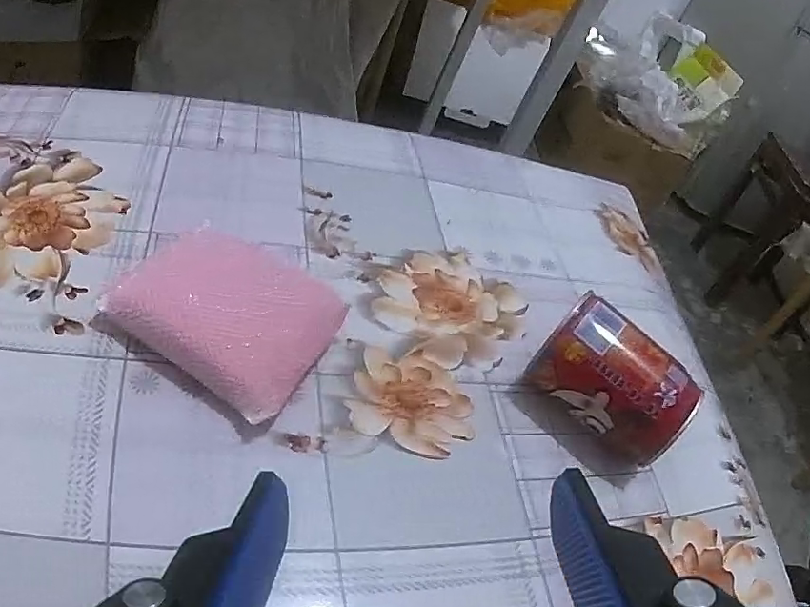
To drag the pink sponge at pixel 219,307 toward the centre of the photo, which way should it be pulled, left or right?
right
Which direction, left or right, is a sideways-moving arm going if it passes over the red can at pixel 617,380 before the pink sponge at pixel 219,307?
left
